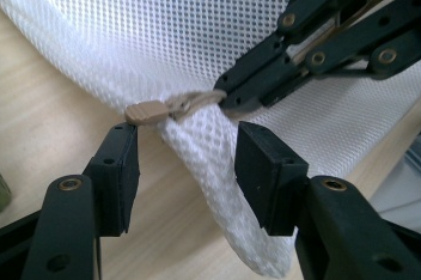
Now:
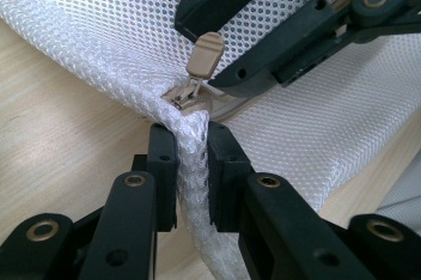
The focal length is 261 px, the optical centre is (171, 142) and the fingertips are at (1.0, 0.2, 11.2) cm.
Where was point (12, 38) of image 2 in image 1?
[35, 55]
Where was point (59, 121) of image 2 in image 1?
[78, 129]
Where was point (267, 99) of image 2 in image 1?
[263, 114]
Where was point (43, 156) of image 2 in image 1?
[65, 159]
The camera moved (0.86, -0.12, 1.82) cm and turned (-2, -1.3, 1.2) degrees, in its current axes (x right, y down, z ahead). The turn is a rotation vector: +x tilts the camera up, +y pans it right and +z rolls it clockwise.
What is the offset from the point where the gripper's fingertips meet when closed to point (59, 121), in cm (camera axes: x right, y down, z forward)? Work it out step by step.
Same point in image 1: (78, 129)
Lens distortion: small
With the camera's turn undone = (78, 129) rotated by (2, 1.3, -1.2) degrees = (84, 122)
Disparity in x = 84 - 59 = 25 px
Pixels from centre = 84 - 171 = -87 px
Depth = (focal length × move right - pixels from centre × move ahead) / disparity = (261 × 0.86 - (-87) × 1.82) / 25 = (224.46 - (-158.34)) / 25 = 382.8 / 25 = 15.3 cm
Right of the camera = (x - centre x) × depth / focal length = (59 - 171) × 15.3 / 261 = -6.6 cm
Down from the camera = (y - centre y) × depth / focal length = (121 - 142) × 15.3 / 261 = -1.2 cm
From the fingertips = (right, down, depth) - fingertips = (-6.6, -1.2, 15.3) - (1.0, 0.2, 11.2) = (-7.6, -1.4, 4.1) cm
Between the fingers? no
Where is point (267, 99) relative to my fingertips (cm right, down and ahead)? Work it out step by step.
Same point in image 1: (263, 114)
Lens distortion: small
With the camera's turn undone = (263, 114) rotated by (2, 1.3, -1.2) degrees = (269, 102)
Disparity in y = 102 - 99 = 3 px, too small to triangulate
Depth by eye ≈ 16.8 cm
Right of the camera = (x - centre x) × depth / focal length = (267 - 171) × 16.8 / 261 = 6.2 cm
Down from the camera = (y - centre y) × depth / focal length = (99 - 142) × 16.8 / 261 = -2.8 cm
From the fingertips = (right, down, depth) - fingertips = (6.2, -2.8, 16.8) - (1.0, 0.2, 11.2) = (5.2, -3.0, 5.6) cm
Between the fingers? no
